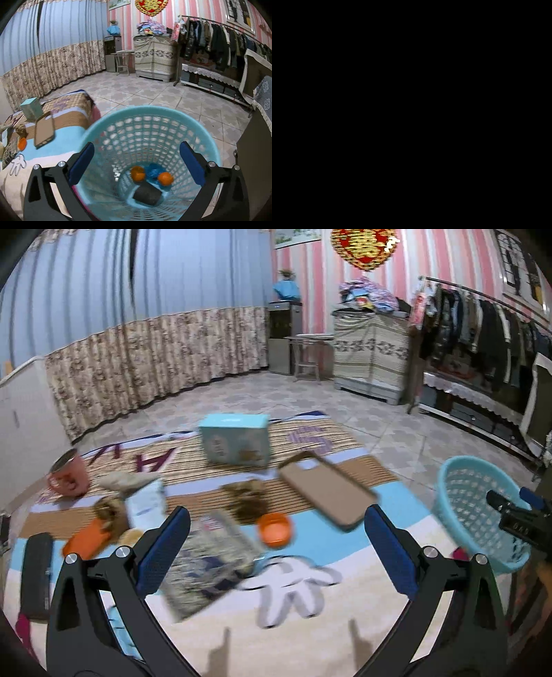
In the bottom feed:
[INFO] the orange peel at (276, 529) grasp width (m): 0.04
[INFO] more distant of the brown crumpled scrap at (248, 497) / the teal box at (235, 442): teal box
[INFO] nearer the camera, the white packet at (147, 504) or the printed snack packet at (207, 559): printed snack packet
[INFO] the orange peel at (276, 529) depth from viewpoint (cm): 23
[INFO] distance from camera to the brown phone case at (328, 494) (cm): 27
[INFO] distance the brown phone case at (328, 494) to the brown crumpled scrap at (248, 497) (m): 0.11
